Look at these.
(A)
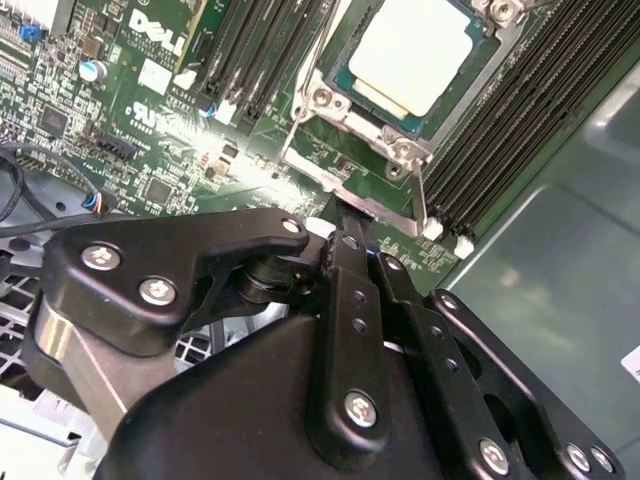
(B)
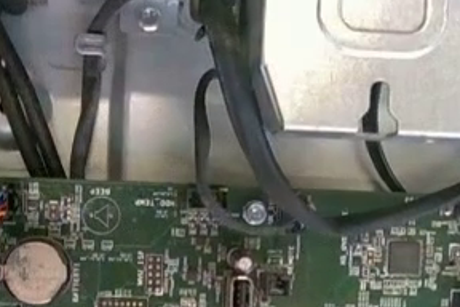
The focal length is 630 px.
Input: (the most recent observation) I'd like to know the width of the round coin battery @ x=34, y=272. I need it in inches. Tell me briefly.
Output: 1 inch, roughly.
